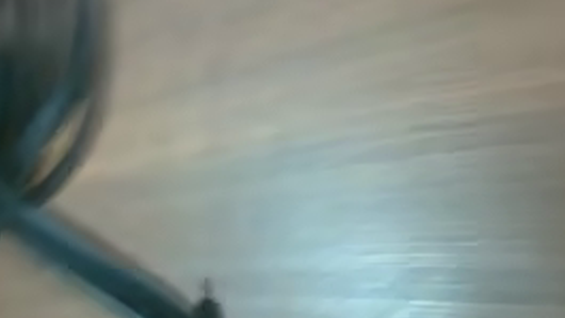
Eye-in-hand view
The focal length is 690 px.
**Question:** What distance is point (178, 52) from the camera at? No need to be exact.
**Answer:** It's 46 centimeters away.

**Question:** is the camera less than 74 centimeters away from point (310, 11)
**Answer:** Yes

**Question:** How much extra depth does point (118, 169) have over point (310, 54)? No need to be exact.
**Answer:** About 9 centimeters further away.

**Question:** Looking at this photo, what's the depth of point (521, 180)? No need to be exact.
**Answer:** Roughly 27 centimeters.

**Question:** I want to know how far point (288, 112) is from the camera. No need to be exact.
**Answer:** The depth is 37 centimeters.

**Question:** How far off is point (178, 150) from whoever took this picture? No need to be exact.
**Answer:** About 43 centimeters.

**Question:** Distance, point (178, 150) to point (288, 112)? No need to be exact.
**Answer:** It's about 9 centimeters.

